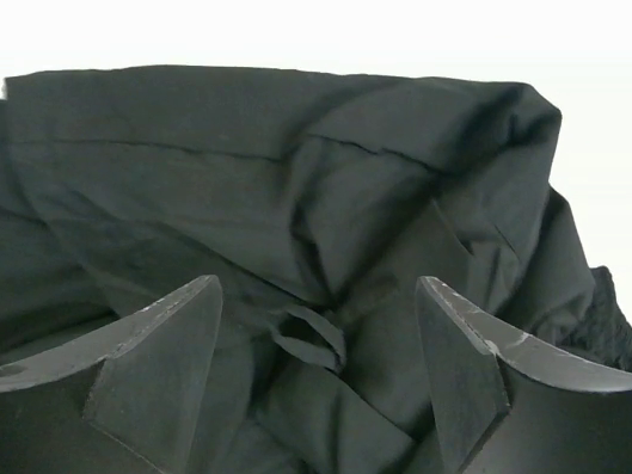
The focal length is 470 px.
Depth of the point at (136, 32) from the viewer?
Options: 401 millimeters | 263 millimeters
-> 263 millimeters
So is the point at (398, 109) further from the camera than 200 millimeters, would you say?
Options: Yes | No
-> Yes
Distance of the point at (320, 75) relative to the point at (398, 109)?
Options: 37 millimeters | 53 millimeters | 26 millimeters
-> 53 millimeters
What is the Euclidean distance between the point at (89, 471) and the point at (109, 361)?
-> 17 millimeters
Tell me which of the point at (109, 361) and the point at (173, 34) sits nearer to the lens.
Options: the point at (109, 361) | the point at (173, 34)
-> the point at (109, 361)
